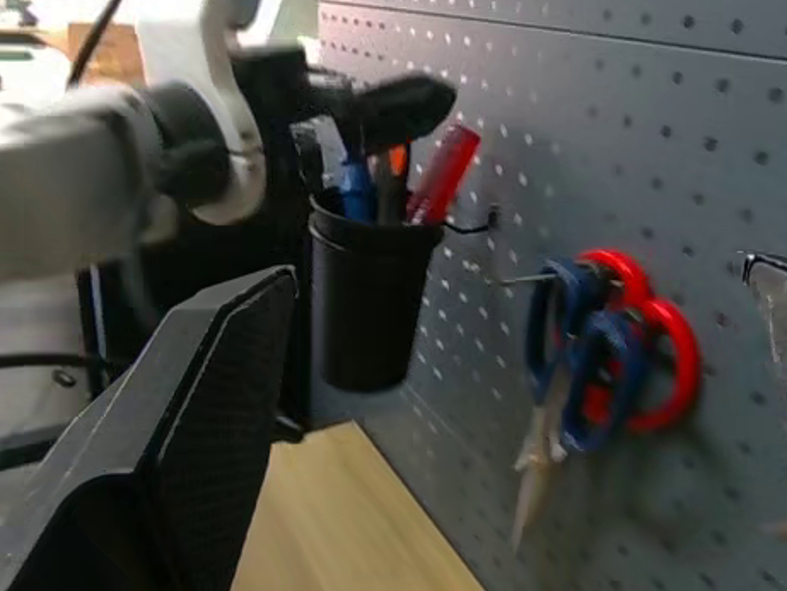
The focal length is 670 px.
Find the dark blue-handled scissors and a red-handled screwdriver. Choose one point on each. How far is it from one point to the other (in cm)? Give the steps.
Dark blue-handled scissors: pixel (582, 417), depth ≈ 36.0 cm
Red-handled screwdriver: pixel (443, 173), depth ≈ 38.6 cm
Difference in the image plane ≈ 15.3 cm
Depth difference = 38.6 − 36.0 = 2.6 cm
Total distance = √(difference in the image plane² + depth difference²) = √(15.3² + 2.6²) = 15.5 cm
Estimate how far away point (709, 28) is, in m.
0.271
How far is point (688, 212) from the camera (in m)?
0.292
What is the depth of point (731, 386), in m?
0.284
